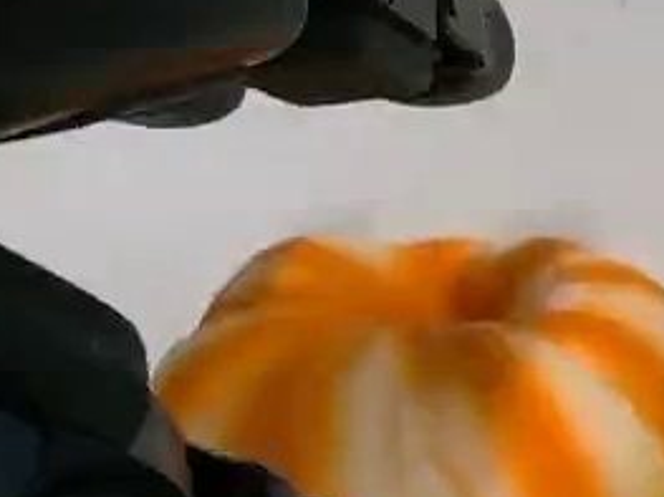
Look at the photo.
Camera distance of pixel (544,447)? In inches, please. 6.7 inches.
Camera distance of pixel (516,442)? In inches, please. 6.7 inches.
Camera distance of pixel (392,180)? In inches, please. 11.5 inches.
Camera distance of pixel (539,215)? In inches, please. 10.4 inches.
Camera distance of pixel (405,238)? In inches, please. 10.7 inches.
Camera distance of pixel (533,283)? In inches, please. 8.1 inches.
